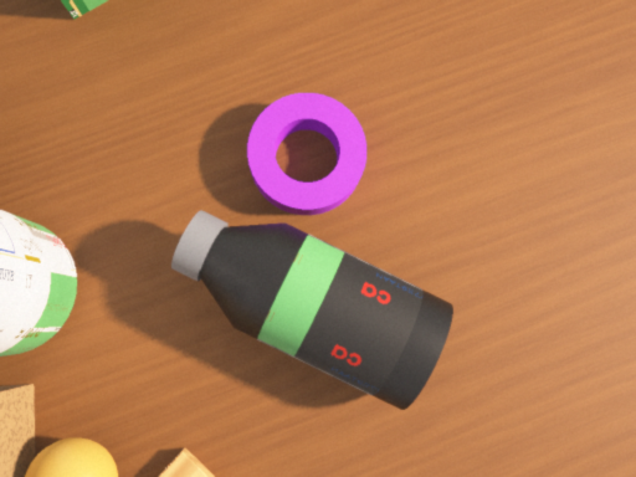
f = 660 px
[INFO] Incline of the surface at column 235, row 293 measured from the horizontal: 43 deg
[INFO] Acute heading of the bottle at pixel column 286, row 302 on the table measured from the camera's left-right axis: 26 deg
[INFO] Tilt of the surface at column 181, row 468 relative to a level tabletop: 0 deg
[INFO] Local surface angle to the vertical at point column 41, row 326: 0 deg
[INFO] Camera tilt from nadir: 7 deg
